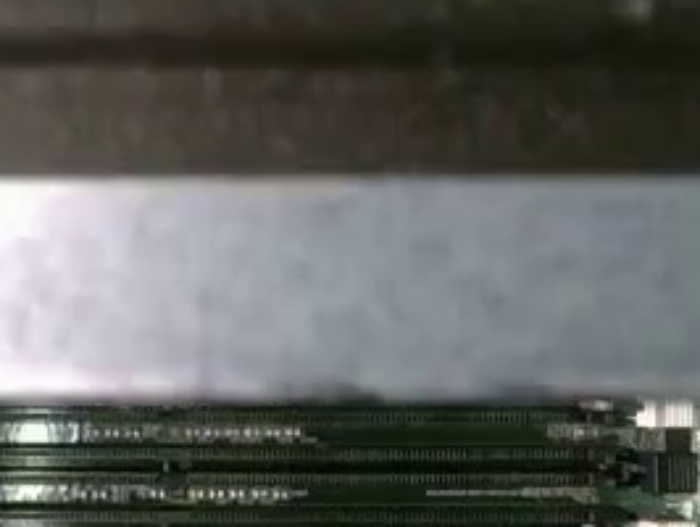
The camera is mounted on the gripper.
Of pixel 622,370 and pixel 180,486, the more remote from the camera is pixel 180,486.
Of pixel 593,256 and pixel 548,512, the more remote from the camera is pixel 548,512.
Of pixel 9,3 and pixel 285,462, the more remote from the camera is pixel 285,462.
